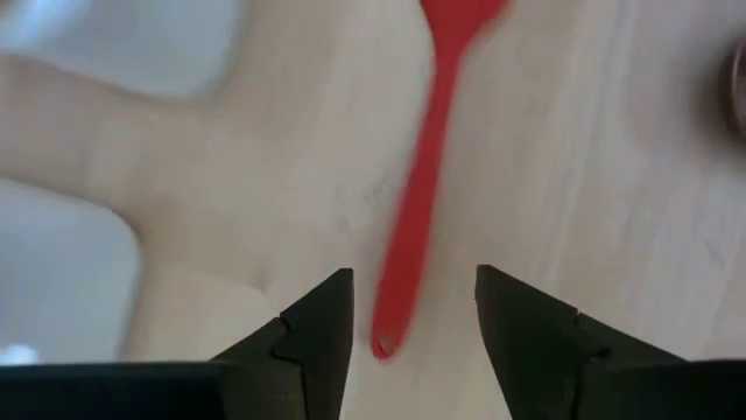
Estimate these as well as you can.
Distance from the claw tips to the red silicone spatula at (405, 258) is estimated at 2in.
